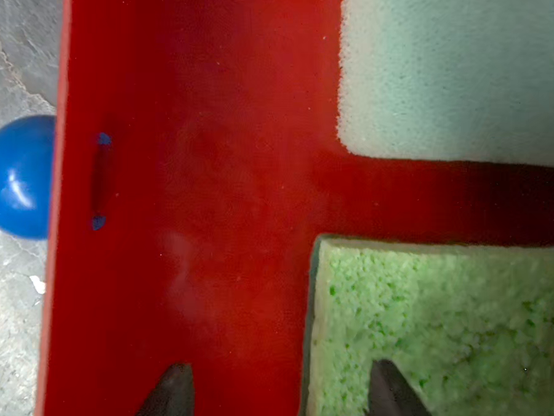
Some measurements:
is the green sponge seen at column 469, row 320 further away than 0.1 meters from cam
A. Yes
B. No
A
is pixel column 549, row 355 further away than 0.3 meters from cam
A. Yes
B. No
B
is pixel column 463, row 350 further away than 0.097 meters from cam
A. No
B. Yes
B
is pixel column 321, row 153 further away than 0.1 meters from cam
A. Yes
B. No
A
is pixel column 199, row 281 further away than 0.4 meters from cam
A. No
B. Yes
A
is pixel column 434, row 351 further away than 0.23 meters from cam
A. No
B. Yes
A
